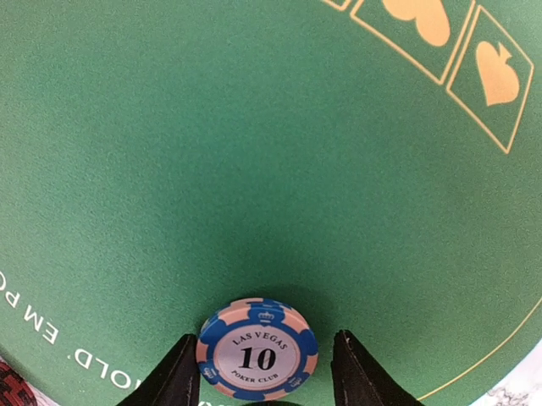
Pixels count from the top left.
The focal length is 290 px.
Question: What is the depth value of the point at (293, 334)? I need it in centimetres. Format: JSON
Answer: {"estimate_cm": 8}

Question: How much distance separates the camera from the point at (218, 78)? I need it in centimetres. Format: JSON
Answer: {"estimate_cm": 9}

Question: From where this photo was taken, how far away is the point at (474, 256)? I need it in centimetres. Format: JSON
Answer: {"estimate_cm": 10}

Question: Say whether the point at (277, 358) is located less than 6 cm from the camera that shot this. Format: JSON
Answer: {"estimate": false}

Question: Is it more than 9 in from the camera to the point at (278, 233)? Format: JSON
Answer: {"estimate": false}

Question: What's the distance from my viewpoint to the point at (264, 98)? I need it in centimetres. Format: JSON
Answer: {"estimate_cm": 9}

